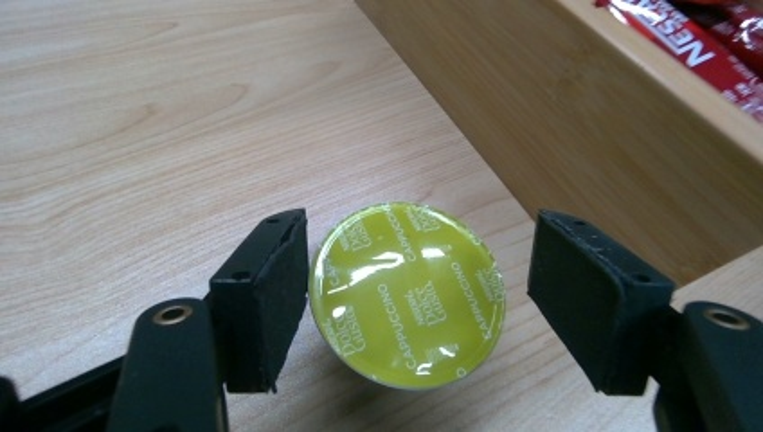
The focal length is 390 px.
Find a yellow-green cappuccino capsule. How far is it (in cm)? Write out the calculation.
Location: (409, 292)
Opposite edges: (310, 296), (504, 296)
Size in the image = 504 - 310 = 194 px
True size ≈ 4.4 cm
Distance from the camera = focal length × true size / size in the image = 390 × 4.4 / 194 = 8.8 cm
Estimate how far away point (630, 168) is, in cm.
11.8
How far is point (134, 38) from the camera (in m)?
0.201
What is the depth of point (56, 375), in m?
0.116
